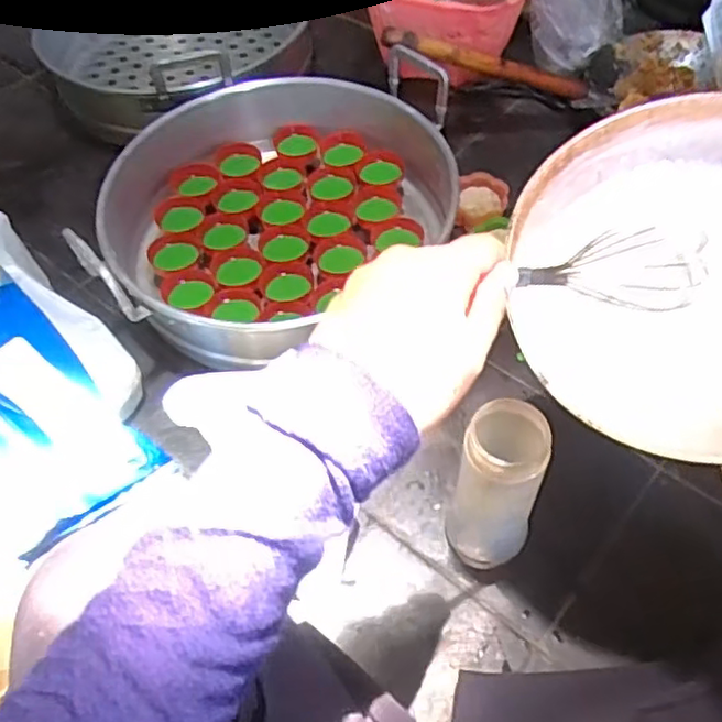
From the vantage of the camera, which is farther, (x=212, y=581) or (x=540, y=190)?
(x=540, y=190)

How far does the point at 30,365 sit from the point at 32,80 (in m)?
0.580

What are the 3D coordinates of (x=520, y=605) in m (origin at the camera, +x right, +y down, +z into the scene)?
(0.128, 0.197, 0.575)

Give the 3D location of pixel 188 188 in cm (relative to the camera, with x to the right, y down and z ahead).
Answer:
(-19.4, -19.4, 80.2)

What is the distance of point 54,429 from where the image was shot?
59.4cm

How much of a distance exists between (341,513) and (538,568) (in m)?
0.380

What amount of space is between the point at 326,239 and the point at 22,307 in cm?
31.1

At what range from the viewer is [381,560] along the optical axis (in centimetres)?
59.7

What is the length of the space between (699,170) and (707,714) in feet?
1.145

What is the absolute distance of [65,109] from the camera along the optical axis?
922 millimetres

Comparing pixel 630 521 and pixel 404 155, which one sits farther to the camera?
pixel 404 155

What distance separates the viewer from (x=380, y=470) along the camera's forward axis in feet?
0.854

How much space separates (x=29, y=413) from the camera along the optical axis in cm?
57.6

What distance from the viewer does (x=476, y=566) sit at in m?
0.597

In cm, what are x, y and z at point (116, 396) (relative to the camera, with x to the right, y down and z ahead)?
(-21.6, 3.2, 63.0)

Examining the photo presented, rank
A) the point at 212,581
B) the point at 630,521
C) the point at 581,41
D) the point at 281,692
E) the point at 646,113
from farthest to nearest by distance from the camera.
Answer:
1. the point at 581,41
2. the point at 630,521
3. the point at 646,113
4. the point at 281,692
5. the point at 212,581

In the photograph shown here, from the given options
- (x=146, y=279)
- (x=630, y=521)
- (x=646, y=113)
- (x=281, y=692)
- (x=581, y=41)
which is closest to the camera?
(x=281, y=692)

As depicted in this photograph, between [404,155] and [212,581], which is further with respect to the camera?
[404,155]

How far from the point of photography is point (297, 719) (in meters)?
0.408

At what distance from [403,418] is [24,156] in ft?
2.658

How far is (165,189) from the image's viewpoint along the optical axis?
802mm

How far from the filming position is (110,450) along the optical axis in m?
0.616

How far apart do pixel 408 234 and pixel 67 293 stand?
0.374 metres
